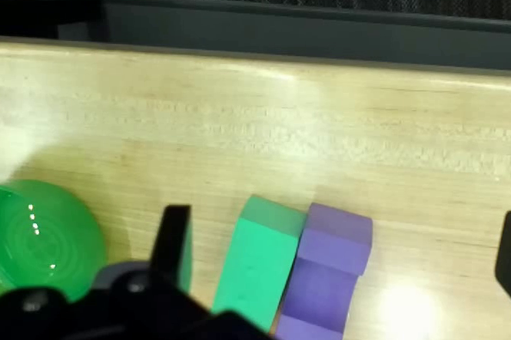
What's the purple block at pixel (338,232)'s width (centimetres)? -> Close to 3.7 cm.
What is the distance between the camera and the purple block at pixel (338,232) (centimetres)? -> It's 30.7 cm away.
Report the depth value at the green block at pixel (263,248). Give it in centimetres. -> I'd say 30.9 cm.
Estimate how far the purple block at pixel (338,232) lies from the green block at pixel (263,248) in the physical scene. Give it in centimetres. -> It comes to 4.2 cm.
